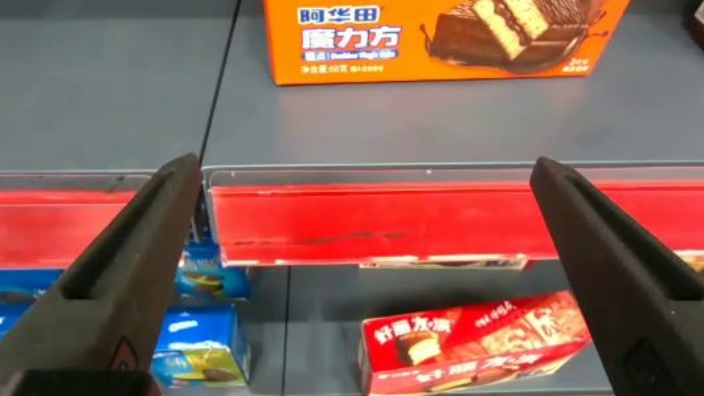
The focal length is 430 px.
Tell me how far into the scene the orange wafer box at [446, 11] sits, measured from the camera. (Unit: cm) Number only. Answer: 21.1
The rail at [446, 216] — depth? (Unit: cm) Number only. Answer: 21.0
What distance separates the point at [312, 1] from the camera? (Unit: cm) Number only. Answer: 20.1
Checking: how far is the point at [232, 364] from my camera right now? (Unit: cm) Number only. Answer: 47.2
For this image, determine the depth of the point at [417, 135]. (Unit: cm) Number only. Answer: 21.9
